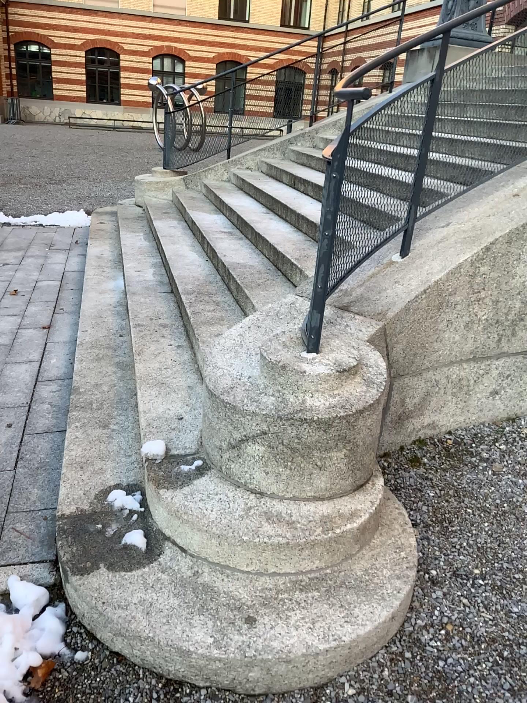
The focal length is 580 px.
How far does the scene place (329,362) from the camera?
81.1 inches

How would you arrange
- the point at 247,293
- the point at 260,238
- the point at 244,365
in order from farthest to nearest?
the point at 260,238
the point at 247,293
the point at 244,365

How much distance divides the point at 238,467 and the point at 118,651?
0.68 meters

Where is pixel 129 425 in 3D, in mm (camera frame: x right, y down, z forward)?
(-618, 379, 2689)

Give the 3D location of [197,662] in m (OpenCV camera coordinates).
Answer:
(-0.19, 0.91, 1.66)

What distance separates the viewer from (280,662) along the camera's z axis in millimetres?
1653

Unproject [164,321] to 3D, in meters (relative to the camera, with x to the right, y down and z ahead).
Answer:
(-0.59, -0.14, 3.53)

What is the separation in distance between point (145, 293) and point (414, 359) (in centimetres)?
209

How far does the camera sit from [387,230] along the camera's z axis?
270 cm

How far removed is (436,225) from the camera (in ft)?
9.66

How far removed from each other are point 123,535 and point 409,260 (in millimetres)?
1770

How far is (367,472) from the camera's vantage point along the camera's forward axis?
84.1 inches

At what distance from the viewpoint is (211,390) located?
2.14 meters

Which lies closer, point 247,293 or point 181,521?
point 181,521

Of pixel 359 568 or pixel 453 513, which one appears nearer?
pixel 359 568

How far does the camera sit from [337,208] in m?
2.46

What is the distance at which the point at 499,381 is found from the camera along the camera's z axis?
311 cm

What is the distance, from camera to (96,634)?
5.93 ft

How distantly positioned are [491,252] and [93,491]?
209 cm

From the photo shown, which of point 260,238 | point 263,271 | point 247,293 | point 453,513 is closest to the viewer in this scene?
point 453,513

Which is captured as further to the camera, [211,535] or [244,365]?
[244,365]

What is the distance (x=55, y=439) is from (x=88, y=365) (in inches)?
26.9

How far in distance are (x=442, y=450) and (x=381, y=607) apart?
1239 millimetres
